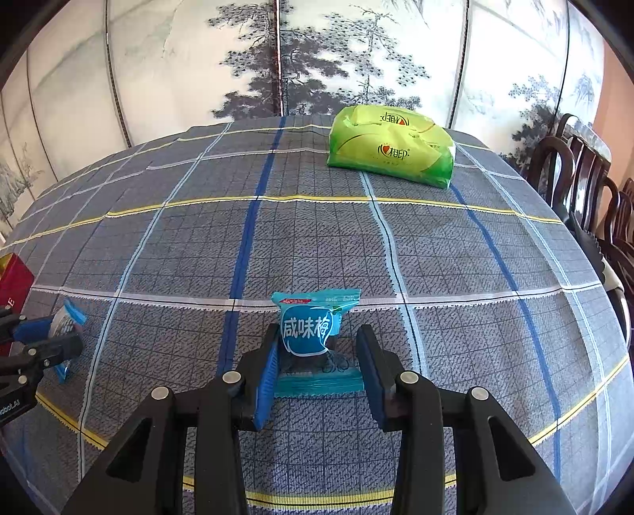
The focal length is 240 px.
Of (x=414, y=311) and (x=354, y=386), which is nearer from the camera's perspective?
(x=354, y=386)

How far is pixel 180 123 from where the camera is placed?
19.58 inches

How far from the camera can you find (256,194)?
216 millimetres

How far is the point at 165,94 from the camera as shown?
1.381 feet

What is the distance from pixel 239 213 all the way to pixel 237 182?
61 millimetres

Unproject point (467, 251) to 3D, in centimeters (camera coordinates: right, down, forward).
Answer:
(12.2, -1.4, 17.2)

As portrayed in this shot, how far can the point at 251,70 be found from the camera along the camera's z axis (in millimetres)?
412

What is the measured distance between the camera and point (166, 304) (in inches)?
5.46

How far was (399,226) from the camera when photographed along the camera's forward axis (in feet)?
0.62

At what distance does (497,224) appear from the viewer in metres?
0.20

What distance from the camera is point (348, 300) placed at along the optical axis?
10.9 centimetres

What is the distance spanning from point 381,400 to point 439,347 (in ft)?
0.25

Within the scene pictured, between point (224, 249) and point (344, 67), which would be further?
point (344, 67)

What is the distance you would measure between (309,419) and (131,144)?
842mm

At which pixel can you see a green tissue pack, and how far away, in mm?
(390,151), 213 mm

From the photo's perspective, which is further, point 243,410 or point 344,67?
point 344,67

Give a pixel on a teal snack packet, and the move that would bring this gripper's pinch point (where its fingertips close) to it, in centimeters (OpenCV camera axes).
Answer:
(307, 327), offset (-0.6, -1.2, -2.9)

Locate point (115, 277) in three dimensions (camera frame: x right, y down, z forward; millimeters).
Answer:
(-170, 7, 152)

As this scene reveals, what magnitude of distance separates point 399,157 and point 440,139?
0.183 feet

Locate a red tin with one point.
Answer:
[14, 273]
